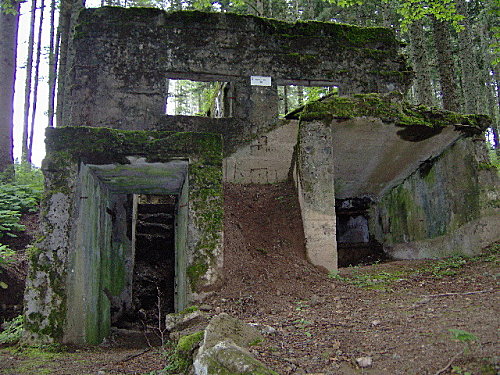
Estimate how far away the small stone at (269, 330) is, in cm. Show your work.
Edge pixels: (261, 330), (276, 330)
True span ≈ 15.1 cm
Apparent span = 276 - 261 = 15 px
Focal length ≈ 430 px
Distance = focal length · true span / apparent span = 430 · 15.1 / 15 = 432.9 cm
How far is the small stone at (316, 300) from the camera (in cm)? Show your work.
Edge pixels: (309, 300), (324, 300)
True span ≈ 19.6 cm
Apparent span = 324 - 309 = 15 px
Distance = focal length · true span / apparent span = 430 · 19.6 / 15 = 561.9 cm
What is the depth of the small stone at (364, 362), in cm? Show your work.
Edge pixels: (356, 362), (372, 362)
True span ≈ 12.4 cm
Apparent span = 372 - 356 = 16 px
Distance = focal length · true span / apparent span = 430 · 12.4 / 16 = 333.2 cm
